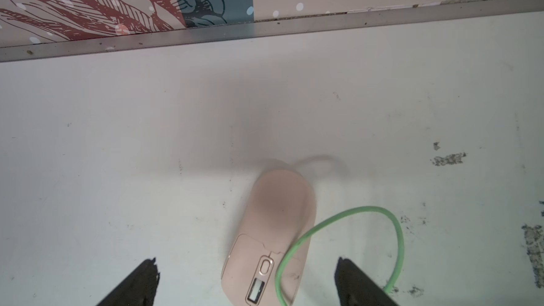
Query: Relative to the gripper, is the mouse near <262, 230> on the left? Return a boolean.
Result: false
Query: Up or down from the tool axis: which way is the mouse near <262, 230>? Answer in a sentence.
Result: For pointing at the mouse near <262, 230>, the required vertical shift in the tool frame is down.
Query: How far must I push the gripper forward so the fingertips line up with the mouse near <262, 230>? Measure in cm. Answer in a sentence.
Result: Projected onto the approach axis, the distance from the fingertips to the mouse near <262, 230> comes to 6.4 cm.
